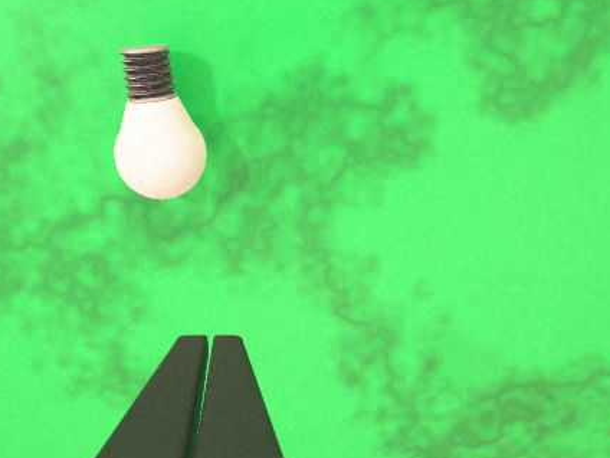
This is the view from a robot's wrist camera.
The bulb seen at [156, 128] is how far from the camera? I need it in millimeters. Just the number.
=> 138
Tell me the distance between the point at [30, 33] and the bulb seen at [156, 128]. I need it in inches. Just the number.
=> 1.7
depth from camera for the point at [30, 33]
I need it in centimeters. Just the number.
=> 14.7
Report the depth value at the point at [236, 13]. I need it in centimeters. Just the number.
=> 14.8
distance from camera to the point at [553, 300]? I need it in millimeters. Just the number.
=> 182
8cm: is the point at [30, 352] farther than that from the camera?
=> yes
